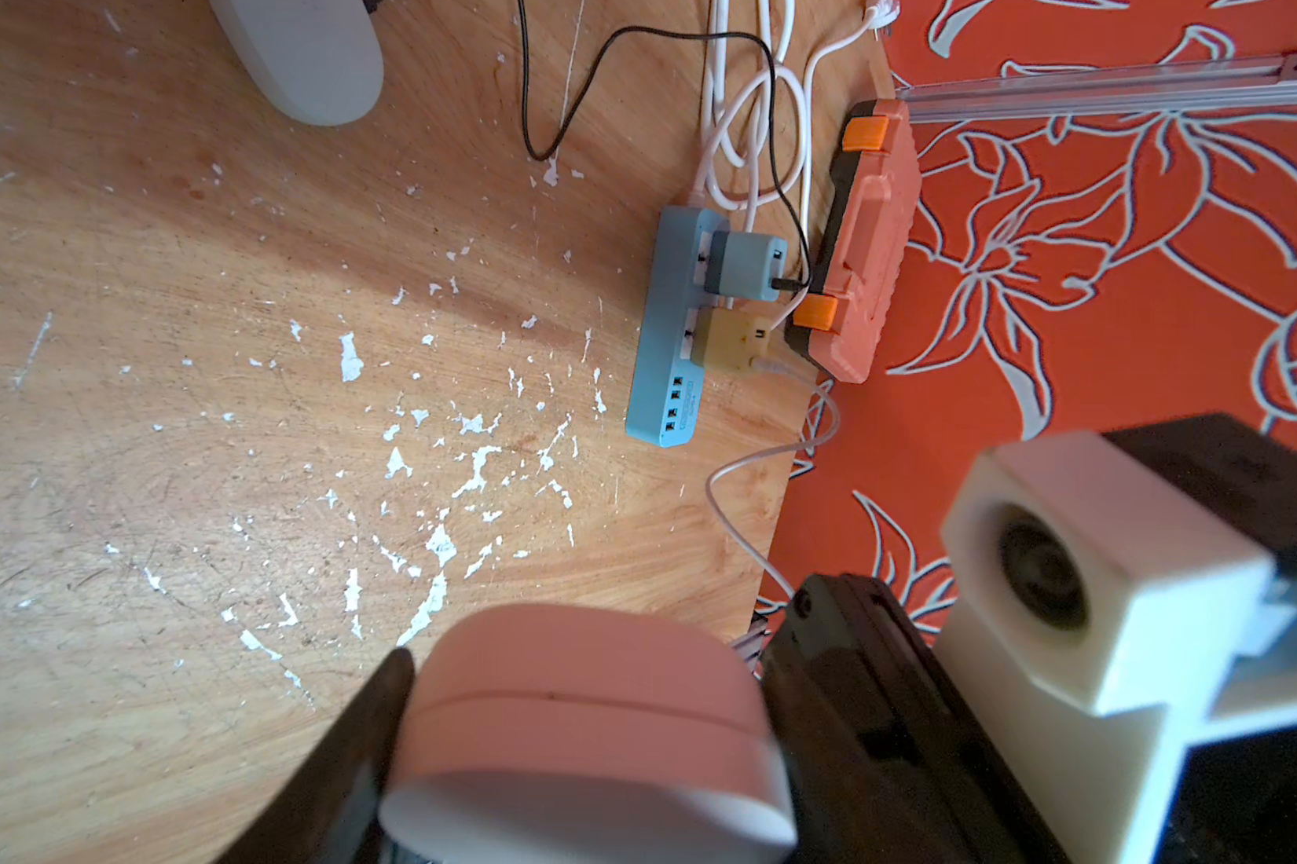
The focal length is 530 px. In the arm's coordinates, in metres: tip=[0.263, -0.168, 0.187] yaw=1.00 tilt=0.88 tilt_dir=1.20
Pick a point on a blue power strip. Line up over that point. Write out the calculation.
Blue power strip: pixel (668, 378)
Where the gripper would land: (243, 425)
Error right in the picture ≈ 0.245 m
Error up in the picture ≈ -0.036 m, ignoring height (the point only appears above the landing spot because of the viewpoint)
Picture right, in the arm's axes = (cos(yaw), sin(yaw)) = (cos(1.00), sin(1.00)) = (0.540, 0.841)
Picture up, in the arm's axes = (-sin(yaw), cos(yaw)) = (-0.841, 0.540)
Move = error right × picture right + error up × picture up = 0.245 × (0.540, 0.841) + (-0.036) × (-0.841, 0.540) = (0.163, 0.187) m
Target = tip + move = (0.263, -0.168) + (0.163, 0.187) = (0.426, 0.019) m
Distance to move = √(0.163² + 0.187²) = 0.248 m
Lined up before moving (within 0.02 m)? 0.248 ≥ 0.02, so no
